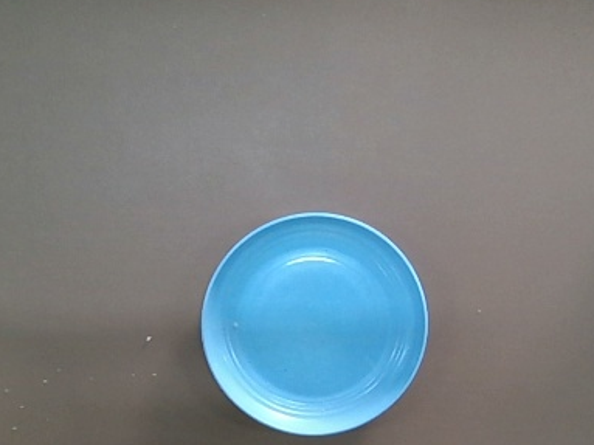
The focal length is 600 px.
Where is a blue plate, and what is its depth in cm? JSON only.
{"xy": [315, 306], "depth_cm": 54.2}
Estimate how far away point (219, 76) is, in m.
0.520
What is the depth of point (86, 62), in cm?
51.4
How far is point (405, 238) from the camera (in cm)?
54.5
